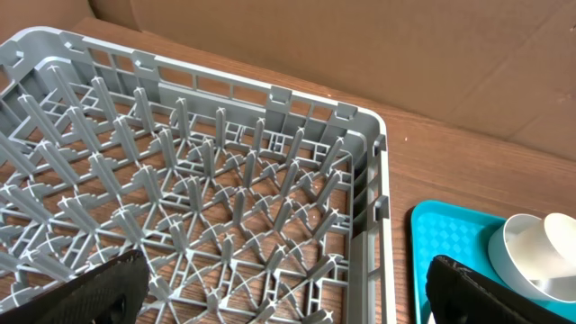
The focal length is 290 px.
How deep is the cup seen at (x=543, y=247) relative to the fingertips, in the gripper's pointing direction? Looks like 21.3 cm.
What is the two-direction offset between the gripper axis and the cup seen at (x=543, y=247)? The gripper should go 32.3 cm to the right and 18.6 cm down.
